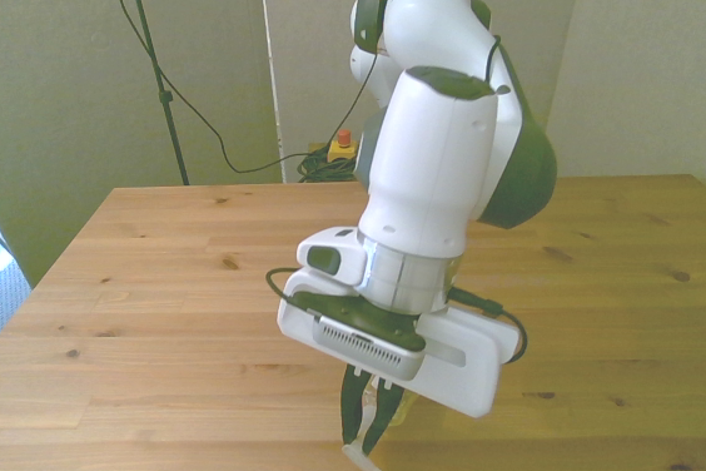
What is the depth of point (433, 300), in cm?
37.9
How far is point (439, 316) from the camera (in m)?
0.389
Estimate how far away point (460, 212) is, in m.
0.359
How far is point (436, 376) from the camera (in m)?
0.398
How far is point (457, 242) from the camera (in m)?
0.373
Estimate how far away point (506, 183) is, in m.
0.425
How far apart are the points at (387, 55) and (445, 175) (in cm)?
32.0
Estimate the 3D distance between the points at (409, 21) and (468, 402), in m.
0.411
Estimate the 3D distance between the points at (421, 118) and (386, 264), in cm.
11.0
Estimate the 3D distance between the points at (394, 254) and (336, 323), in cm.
10.1
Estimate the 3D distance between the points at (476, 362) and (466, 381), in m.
0.019
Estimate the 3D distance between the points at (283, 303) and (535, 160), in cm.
25.4
